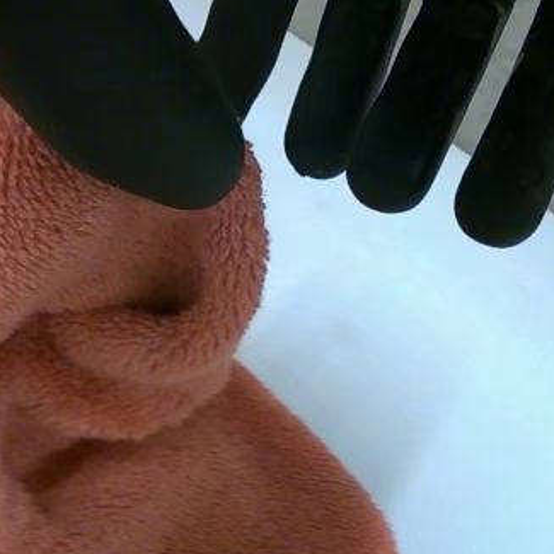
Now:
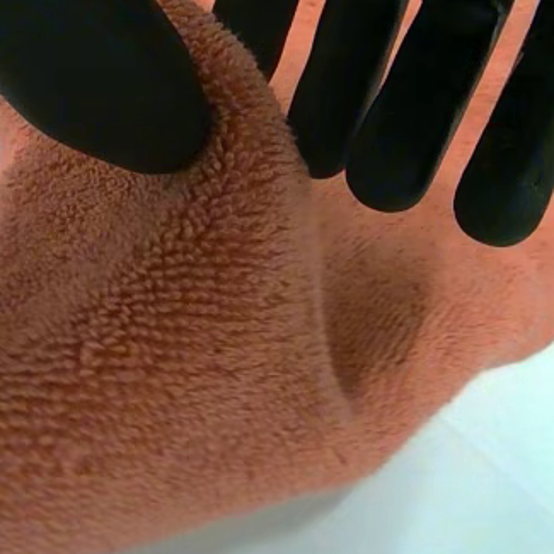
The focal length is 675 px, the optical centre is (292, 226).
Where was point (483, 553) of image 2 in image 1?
out of view
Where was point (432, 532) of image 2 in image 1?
out of view
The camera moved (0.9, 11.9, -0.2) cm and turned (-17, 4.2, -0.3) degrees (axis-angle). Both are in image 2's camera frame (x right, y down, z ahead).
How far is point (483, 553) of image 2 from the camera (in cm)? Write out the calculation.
In image 1: out of view, so can't triangulate
Depth ≈ 16.5 cm
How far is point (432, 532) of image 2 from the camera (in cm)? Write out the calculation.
In image 1: out of view, so can't triangulate
Depth ≈ 16.2 cm
